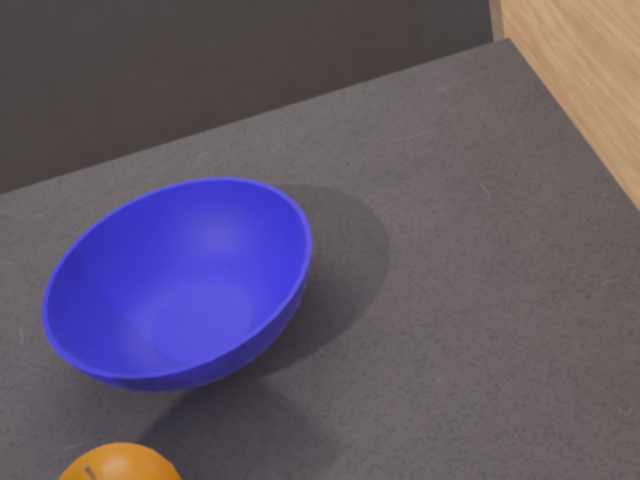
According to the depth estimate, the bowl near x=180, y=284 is 0.608 m from the camera.
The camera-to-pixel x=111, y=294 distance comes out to 0.595 m.
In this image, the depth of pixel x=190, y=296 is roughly 0.599 m.
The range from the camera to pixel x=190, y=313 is 0.587 m.
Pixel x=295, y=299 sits 0.513 m from the camera.
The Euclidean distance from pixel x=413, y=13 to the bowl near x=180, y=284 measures 0.381 m.
